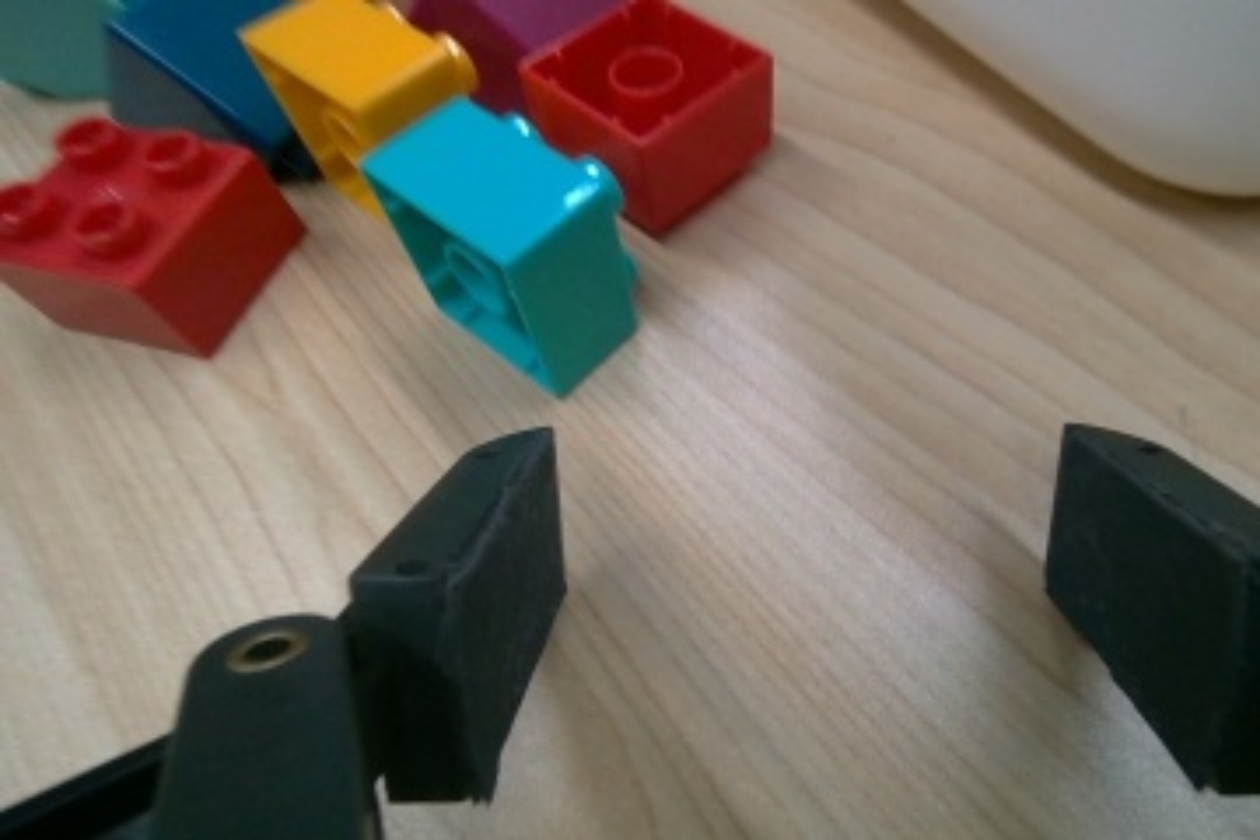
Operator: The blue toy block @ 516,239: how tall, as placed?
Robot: Approx. 1.2 inches
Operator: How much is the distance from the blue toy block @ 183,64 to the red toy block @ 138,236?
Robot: Approx. 1.5 inches
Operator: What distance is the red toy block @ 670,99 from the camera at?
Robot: Approx. 5.1 inches
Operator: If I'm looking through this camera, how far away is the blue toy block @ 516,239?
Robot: Approx. 3.8 inches
